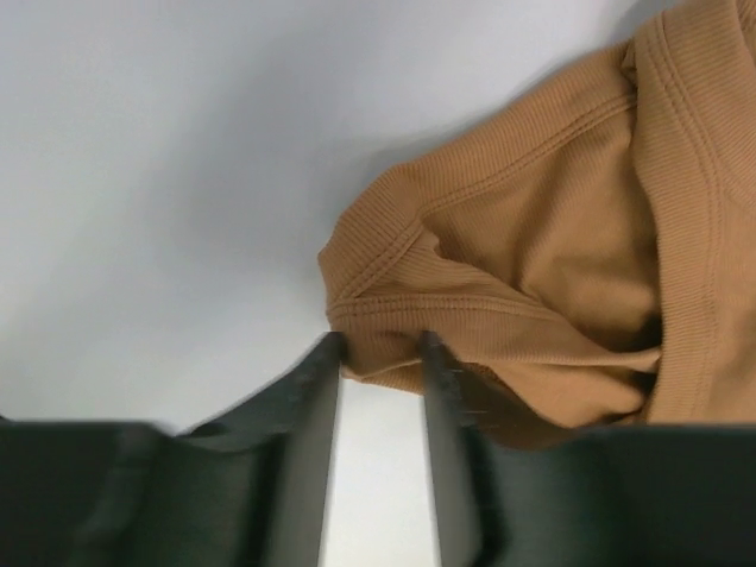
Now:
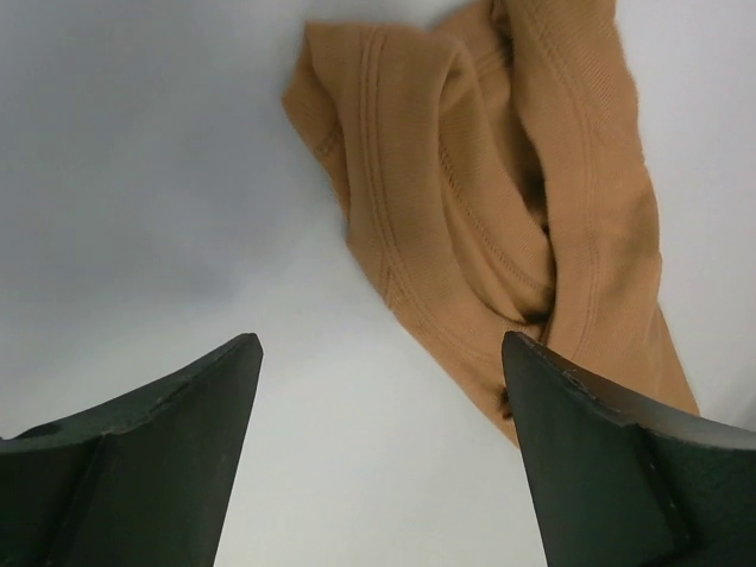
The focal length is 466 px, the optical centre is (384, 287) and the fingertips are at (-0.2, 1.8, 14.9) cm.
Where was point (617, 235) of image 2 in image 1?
[744, 309]
